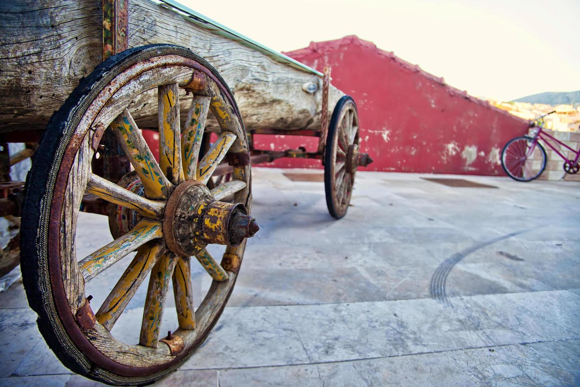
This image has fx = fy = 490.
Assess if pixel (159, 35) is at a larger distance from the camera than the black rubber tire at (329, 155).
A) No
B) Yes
A) No
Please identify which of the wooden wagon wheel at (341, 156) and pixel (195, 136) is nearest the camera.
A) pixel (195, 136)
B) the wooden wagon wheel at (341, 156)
A) pixel (195, 136)
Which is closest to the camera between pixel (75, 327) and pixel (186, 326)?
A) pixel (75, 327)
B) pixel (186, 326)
A) pixel (75, 327)
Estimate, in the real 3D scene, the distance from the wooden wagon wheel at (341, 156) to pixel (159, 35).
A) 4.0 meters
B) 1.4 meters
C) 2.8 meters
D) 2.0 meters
D) 2.0 meters
